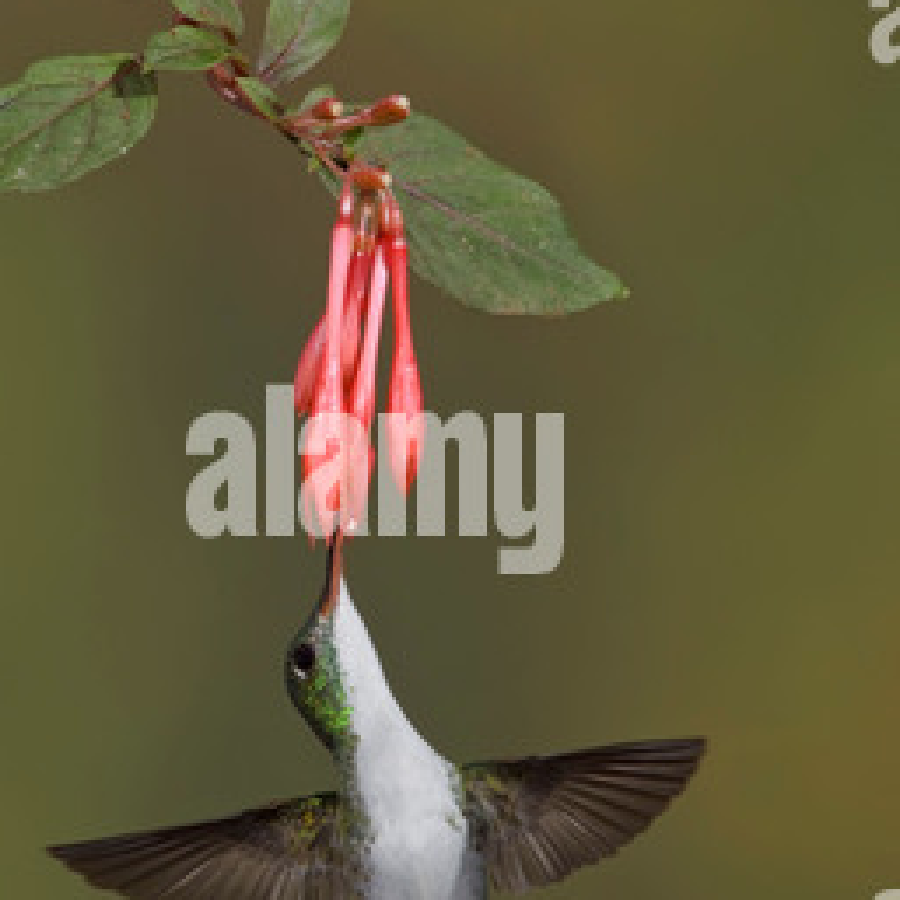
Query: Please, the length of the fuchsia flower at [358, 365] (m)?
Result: 0.047 metres.
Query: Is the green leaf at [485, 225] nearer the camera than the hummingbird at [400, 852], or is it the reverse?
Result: The green leaf.
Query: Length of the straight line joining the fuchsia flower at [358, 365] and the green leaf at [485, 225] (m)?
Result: 0.026 metres.
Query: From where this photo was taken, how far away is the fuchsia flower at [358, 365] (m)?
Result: 0.448 metres.
